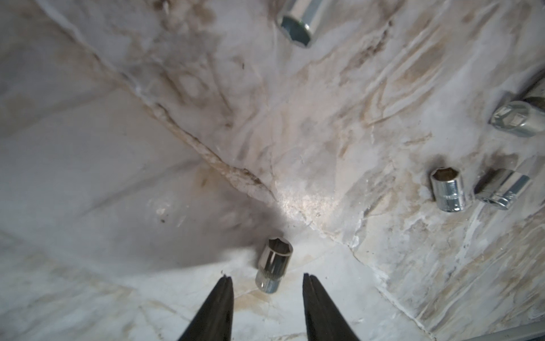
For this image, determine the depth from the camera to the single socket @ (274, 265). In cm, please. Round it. Approx. 10 centimeters
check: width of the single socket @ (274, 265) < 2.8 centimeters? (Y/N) Y
